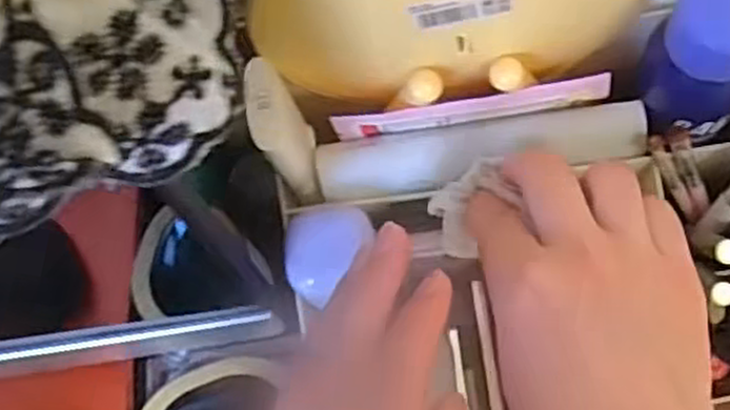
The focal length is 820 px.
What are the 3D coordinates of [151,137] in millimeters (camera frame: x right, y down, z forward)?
(-36, -12, 144)

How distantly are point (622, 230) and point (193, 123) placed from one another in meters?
0.175

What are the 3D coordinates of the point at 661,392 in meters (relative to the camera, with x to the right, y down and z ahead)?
(0.092, 0.058, 0.250)

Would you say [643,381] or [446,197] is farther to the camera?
[446,197]

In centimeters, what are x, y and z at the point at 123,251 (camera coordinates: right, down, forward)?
(-12.0, 2.2, 42.7)

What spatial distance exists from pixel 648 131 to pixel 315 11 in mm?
149

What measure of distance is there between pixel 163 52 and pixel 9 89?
0.030 m

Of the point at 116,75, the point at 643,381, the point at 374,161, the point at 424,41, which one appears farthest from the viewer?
the point at 374,161

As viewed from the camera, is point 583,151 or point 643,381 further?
point 583,151

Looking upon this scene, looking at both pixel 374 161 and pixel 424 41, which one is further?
pixel 374 161

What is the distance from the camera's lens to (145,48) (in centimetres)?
13.5

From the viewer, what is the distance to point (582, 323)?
0.257m

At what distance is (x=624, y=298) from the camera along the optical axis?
25.9 cm

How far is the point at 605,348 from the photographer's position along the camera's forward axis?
0.254 meters

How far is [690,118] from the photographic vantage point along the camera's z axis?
322 mm

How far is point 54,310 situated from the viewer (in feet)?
1.413

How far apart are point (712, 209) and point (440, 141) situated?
12.6cm

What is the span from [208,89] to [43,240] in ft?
1.026

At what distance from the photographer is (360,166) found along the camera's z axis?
1.115 ft

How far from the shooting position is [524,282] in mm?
263

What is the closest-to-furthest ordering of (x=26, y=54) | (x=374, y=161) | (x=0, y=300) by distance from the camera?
1. (x=26, y=54)
2. (x=374, y=161)
3. (x=0, y=300)

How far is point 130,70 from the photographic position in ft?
0.441
